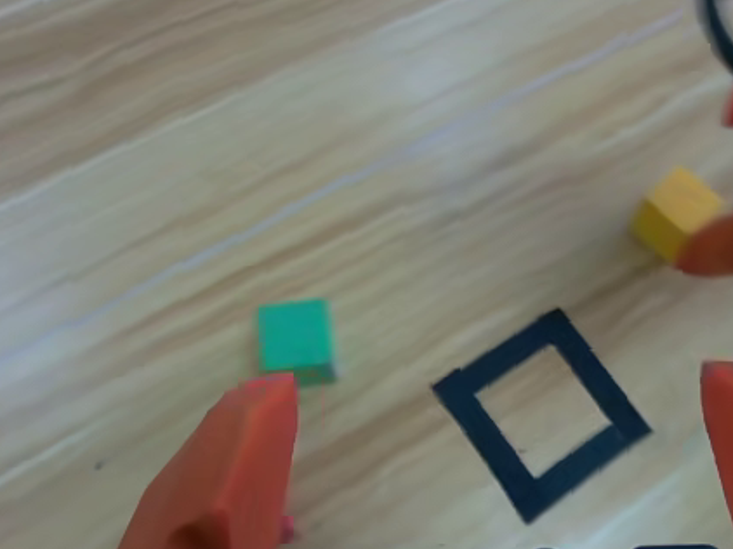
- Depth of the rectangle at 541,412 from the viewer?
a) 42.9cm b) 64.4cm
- a)
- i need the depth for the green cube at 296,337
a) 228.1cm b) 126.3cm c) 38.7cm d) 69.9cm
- c)
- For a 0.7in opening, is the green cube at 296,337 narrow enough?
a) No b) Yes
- a)
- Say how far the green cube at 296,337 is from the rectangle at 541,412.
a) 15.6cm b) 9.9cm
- a)
